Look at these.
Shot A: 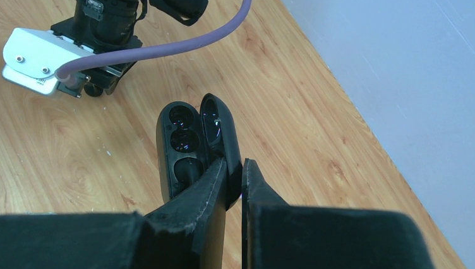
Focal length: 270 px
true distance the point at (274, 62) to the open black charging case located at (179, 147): 18.2 inches
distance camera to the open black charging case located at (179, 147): 5.8 inches
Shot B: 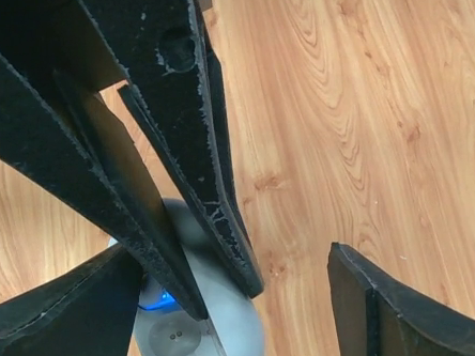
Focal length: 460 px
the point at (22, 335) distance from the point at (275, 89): 18.9 inches
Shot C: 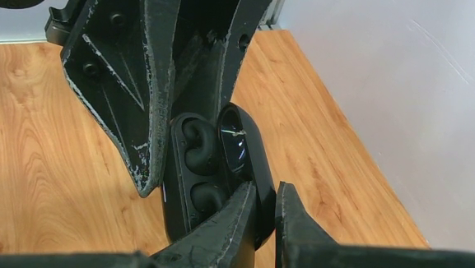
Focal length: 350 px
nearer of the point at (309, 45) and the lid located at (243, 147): The lid located at (243, 147)
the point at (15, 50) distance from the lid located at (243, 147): 24.0 inches
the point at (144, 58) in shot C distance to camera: 5.9 inches
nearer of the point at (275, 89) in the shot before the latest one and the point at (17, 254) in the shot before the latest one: The point at (17, 254) in the shot before the latest one
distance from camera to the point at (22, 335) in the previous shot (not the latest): 3.0 inches
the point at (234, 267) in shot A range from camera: 15.7 inches
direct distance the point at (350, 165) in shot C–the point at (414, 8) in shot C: 11.2 inches
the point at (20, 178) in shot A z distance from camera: 13.5 inches
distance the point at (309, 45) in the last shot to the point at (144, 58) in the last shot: 26.6 inches
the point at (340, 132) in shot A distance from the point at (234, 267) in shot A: 13.4 inches
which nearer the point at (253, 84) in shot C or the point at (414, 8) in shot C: The point at (414, 8) in shot C
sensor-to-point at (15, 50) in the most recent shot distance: 24.3 inches
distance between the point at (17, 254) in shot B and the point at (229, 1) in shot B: 14.7 inches
